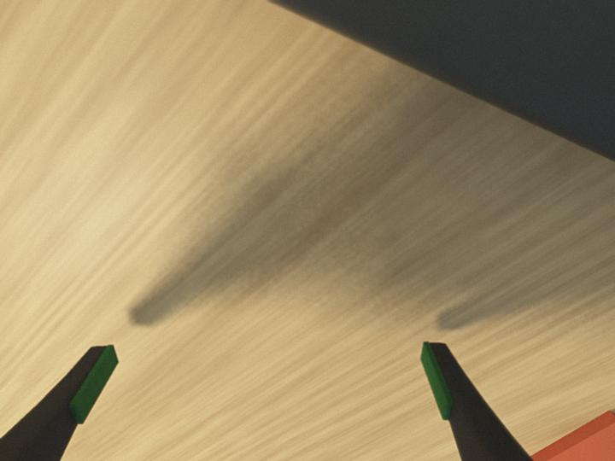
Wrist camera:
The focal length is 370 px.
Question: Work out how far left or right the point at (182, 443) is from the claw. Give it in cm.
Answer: left 4 centimetres

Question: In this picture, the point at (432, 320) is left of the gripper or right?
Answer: right

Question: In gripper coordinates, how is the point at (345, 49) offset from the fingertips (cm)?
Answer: right 2 centimetres, then up 7 centimetres, then forward 1 centimetre

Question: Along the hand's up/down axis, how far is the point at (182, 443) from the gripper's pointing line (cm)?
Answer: down 6 centimetres

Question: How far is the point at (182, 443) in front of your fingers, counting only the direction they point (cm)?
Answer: 1 centimetre

